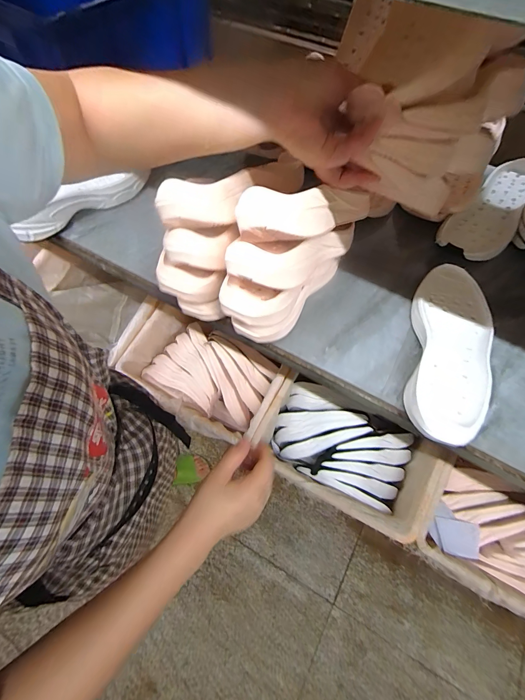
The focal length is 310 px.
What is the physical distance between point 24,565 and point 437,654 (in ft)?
4.459

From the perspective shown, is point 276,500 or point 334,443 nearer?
point 334,443

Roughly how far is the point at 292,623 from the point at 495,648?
2.201ft

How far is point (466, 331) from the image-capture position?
0.441 m

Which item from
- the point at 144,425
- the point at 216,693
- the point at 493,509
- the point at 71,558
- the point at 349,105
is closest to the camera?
the point at 349,105

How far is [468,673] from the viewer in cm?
92.9

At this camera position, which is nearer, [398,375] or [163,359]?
[398,375]

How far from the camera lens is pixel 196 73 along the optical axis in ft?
0.887

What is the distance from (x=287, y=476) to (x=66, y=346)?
66.7 cm

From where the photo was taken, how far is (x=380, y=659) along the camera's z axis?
94.5cm

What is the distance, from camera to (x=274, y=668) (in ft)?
2.990

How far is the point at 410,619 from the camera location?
999 millimetres

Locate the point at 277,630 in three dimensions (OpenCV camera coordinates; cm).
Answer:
(4.9, 92.6, 96.6)

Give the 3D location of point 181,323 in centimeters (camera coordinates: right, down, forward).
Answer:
(-28.2, -8.8, 107.8)

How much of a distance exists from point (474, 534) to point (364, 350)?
0.720 metres

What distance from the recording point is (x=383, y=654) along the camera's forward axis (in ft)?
3.119

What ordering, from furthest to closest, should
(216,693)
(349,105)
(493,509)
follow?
(216,693), (493,509), (349,105)

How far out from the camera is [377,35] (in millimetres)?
366

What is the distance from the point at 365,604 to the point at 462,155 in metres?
1.288

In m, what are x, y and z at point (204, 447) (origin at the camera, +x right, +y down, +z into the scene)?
(-0.242, 0.413, 1.260)

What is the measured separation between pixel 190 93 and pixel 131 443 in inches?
16.61

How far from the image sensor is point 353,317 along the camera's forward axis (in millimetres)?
482

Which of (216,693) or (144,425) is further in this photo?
(216,693)
